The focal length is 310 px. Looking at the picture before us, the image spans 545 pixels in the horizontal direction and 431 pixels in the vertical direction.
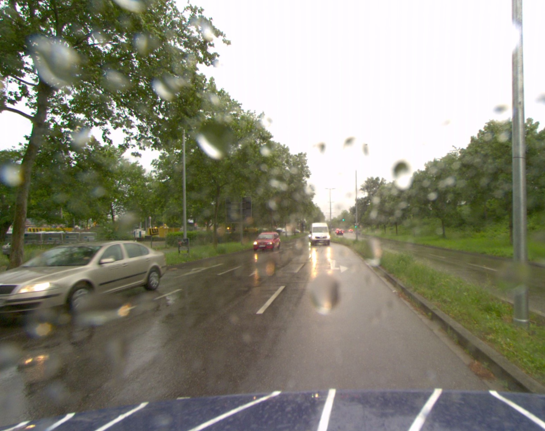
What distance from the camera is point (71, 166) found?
15.4 metres

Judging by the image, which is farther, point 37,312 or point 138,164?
point 138,164

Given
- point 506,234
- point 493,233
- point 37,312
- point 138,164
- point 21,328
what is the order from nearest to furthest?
point 37,312 → point 21,328 → point 506,234 → point 493,233 → point 138,164

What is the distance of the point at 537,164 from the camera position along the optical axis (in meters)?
18.8

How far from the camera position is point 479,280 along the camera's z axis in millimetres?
9394

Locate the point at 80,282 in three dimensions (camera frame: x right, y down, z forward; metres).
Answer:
(-3.77, 1.39, 7.23)

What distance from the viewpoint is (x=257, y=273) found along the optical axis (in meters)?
13.1

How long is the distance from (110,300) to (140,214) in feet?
151

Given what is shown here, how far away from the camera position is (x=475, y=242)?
85.0 ft

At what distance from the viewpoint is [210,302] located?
8.04 meters

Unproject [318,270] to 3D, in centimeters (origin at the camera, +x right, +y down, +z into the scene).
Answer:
(201, 228, 1265)

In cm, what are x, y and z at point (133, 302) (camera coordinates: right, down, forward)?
(-336, 223, 868)

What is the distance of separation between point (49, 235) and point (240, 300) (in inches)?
1240

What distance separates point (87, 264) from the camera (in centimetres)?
799

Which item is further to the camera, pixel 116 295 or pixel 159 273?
pixel 159 273

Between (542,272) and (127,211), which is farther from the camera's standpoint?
(127,211)

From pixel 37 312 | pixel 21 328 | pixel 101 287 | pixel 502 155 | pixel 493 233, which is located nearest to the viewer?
pixel 37 312

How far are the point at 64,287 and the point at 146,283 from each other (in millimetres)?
2527

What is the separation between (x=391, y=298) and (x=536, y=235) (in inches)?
950

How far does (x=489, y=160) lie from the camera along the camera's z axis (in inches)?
907

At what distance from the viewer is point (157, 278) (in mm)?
9803

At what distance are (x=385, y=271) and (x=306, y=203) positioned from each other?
53.4 metres

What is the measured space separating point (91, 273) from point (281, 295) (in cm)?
419
